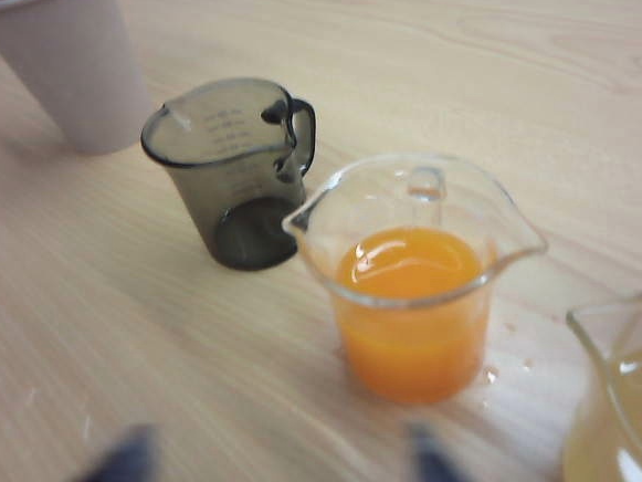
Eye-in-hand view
quick q: the spot at <292, 199> under 3.3 inches from the cam?
a. No b. Yes

a. No

quick q: the spot at <526, 240> under 20 inches from the cam?
a. No b. Yes

b. Yes

quick q: the spot at <495, 316> under 5 inches from the cam?
a. Yes b. No

b. No

quick q: the spot at <288, 284> under 4 inches from the cam?
a. No b. Yes

a. No

quick q: the spot at <102, 461> under 3 inches from the cam?
a. Yes b. No

b. No

quick q: the spot at <402, 90> under 7 inches from the cam?
a. No b. Yes

a. No

